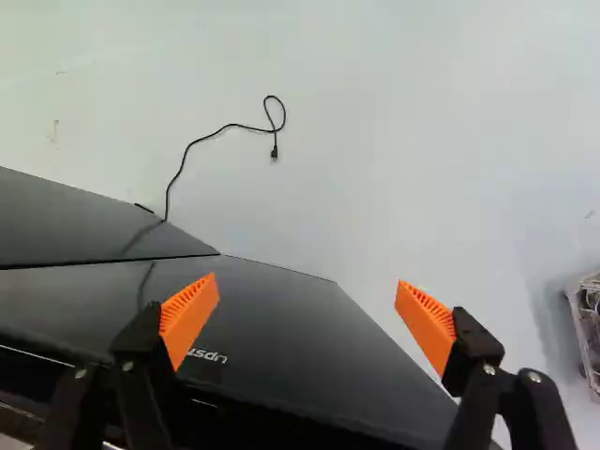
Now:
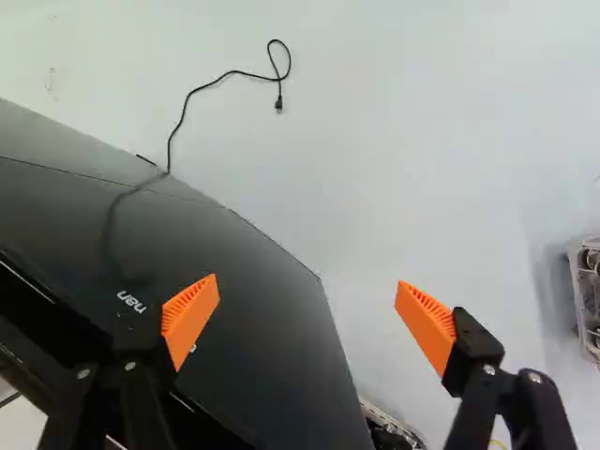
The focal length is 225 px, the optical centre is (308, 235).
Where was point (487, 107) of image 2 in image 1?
[473, 151]
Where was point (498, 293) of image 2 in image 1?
[500, 335]
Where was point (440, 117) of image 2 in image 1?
[428, 162]
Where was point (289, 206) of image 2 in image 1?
[285, 250]
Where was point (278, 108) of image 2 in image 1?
[274, 157]
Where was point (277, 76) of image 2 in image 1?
[272, 128]
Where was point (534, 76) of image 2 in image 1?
[516, 121]
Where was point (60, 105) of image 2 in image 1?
[62, 155]
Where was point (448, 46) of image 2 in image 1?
[432, 97]
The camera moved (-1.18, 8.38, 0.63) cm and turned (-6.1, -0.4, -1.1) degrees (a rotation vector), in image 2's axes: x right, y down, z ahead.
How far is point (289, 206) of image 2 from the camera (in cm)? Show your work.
In image 1: (285, 250)
Lens distortion: small
Without the rotation = (285, 250) rotated by (6.1, 0.4, 1.1) degrees = (287, 226)
Parallax in y = 226 - 206 = 20 px
Pixels from centre = 226 - 235 = -9 px
Depth = (focal length · move down - pixels from centre · move ahead) / parallax = (225 · 8.38 - (-9) · 0.63) / 20 = (1885.5 - (-5.67)) / 20 = 1891.17 / 20 = 94.6 cm
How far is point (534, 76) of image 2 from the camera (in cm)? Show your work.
In image 1: (516, 121)
Lens distortion: too large to triangulate
Depth ≈ 93.0 cm
